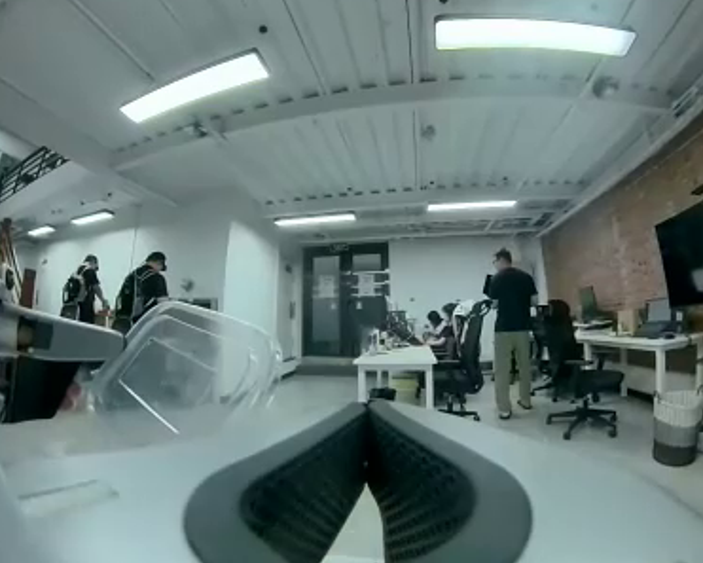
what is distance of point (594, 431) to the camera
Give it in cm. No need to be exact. Roughly 176 centimetres.
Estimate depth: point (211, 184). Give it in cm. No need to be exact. Roughly 357 centimetres.
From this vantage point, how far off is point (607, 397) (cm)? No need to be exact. Roughly 239 centimetres.
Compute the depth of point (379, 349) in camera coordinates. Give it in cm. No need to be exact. Roughly 261 centimetres.
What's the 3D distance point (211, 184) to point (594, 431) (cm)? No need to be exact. Roughly 498 centimetres.
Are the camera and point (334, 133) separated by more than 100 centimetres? Yes.
